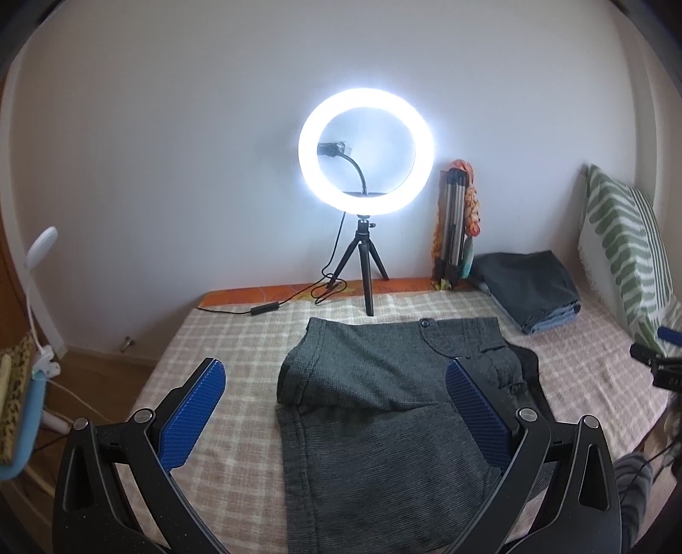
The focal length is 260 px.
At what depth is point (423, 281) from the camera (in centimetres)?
67.5

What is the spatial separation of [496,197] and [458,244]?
0.20 meters

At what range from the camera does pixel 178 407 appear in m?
0.07

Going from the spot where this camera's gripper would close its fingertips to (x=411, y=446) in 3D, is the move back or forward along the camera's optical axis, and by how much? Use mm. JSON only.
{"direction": "forward", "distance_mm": 138}

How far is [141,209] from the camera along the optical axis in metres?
0.57

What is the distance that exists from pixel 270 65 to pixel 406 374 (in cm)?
67.2

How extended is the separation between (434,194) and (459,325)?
321 mm

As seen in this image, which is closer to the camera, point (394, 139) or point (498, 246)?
point (394, 139)

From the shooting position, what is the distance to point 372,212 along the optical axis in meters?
0.53

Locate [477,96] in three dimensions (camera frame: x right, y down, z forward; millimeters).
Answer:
(346, -454, 453)

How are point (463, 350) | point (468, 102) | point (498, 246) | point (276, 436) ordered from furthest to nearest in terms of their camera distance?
1. point (498, 246)
2. point (468, 102)
3. point (463, 350)
4. point (276, 436)

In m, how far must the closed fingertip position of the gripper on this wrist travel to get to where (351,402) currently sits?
0.24

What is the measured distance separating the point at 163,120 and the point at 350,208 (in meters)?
0.53

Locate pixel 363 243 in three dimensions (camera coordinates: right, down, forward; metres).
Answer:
(0.059, -0.082, 0.564)

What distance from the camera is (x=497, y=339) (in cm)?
41.6

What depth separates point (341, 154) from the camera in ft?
1.62

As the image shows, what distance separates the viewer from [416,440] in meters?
0.28

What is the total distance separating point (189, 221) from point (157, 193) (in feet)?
0.42

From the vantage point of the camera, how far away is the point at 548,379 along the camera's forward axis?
0.34 m

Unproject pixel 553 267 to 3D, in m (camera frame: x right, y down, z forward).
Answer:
(0.545, -0.035, 0.491)

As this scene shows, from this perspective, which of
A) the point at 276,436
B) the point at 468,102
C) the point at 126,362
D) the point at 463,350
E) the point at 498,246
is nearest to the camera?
the point at 276,436

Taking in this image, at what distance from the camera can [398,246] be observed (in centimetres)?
65.5

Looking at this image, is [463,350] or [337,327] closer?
[463,350]

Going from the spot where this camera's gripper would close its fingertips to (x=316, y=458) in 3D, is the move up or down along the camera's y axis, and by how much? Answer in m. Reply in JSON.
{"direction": "down", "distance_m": 0.183}

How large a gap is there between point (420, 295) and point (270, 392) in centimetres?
40.6

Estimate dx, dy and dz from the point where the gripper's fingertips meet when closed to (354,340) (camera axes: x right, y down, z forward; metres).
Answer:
(0.032, 0.071, 0.335)

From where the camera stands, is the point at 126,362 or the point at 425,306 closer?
the point at 425,306
